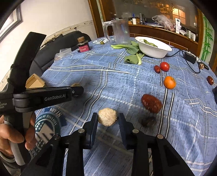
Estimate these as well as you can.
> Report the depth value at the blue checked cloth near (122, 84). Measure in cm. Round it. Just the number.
19
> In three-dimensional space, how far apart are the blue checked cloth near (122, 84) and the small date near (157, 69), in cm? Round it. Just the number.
12
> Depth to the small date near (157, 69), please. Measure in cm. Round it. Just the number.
20
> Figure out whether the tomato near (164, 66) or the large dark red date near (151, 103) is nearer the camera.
large dark red date
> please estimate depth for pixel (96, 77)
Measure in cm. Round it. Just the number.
23
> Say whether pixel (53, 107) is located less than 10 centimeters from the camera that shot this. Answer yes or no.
no
